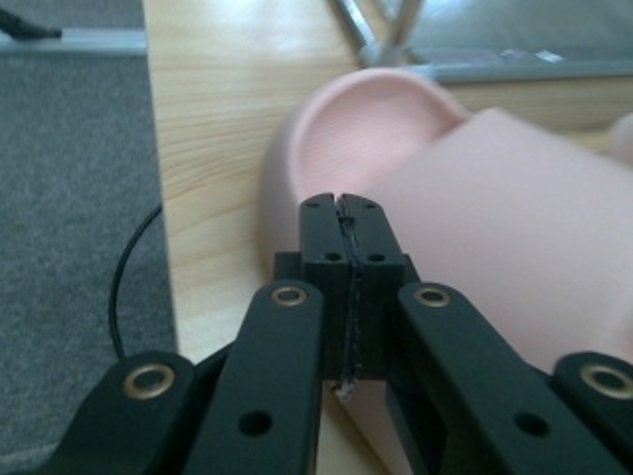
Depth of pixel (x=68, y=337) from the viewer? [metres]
I'd estimate 0.755 metres.
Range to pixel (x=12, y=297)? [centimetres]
76.9 centimetres, roughly.
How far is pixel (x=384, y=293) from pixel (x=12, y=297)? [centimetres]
About 89.4 centimetres.
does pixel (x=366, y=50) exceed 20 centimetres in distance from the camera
Yes.
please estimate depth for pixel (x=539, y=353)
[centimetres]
Its depth is about 10.6 centimetres.
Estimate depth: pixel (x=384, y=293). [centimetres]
8.5 centimetres or so.
